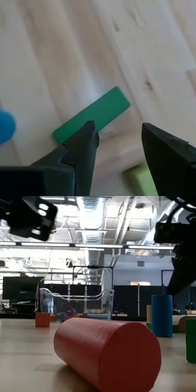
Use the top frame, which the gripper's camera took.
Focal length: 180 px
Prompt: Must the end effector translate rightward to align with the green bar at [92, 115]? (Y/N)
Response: N.

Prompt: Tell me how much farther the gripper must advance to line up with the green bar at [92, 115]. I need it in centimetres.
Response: 5.0 centimetres or so.

